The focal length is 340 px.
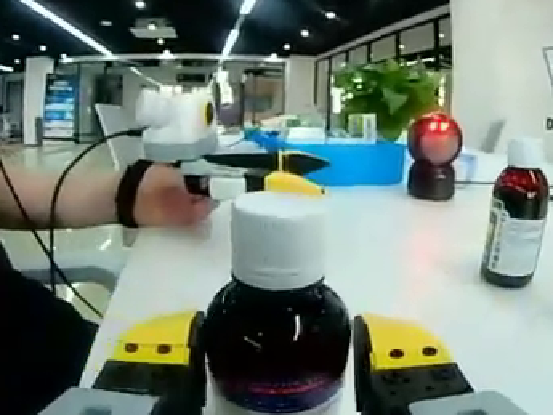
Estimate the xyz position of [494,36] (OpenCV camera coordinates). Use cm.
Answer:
(190.7, -142.0, 222.6)

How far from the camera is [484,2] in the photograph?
2.23m

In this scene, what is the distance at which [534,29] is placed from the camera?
1.97 m

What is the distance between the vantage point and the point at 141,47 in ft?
17.68

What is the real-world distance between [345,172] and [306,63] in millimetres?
5712

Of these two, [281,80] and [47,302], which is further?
[281,80]

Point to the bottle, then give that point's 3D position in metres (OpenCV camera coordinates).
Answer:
(278, 345), at (0.000, 0.039, 0.090)

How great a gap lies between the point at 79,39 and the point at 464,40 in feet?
21.03

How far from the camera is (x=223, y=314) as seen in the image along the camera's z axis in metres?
0.10

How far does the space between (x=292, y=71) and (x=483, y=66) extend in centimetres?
378.9

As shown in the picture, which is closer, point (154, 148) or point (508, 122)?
point (154, 148)

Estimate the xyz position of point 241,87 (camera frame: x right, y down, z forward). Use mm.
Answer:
(-641, -2120, 5751)

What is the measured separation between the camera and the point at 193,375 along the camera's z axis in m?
0.08

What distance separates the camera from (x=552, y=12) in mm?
1745

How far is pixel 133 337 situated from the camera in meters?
0.09

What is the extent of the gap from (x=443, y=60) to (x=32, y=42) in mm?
7304

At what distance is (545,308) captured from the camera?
178mm

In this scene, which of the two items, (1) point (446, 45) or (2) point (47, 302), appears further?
(1) point (446, 45)
